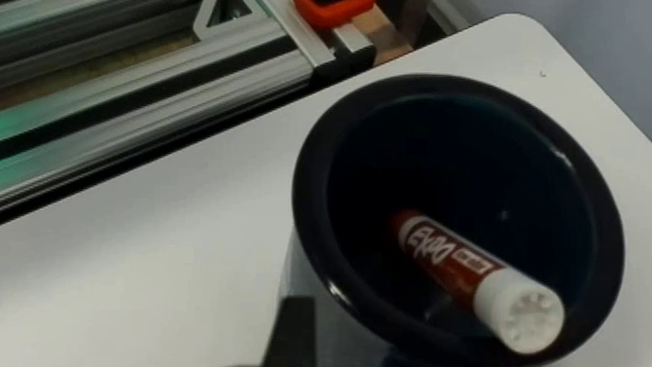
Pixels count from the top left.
Find the distance between the point at 234,41 and the camera. In cm, please. Reply in plain English.
The depth is 34.9 cm.

Find the distance between the point at 394,56 and the camera. In cm, please. Reply in plain English.
The depth is 38.3 cm.

Find the distance between the point at 151,52 and the camera. In cm, please. Reply in plain English.
The depth is 36.3 cm.

Find the distance between the point at 564,240 and the camera. In cm, please. Reply in plain English.
The depth is 23.3 cm.

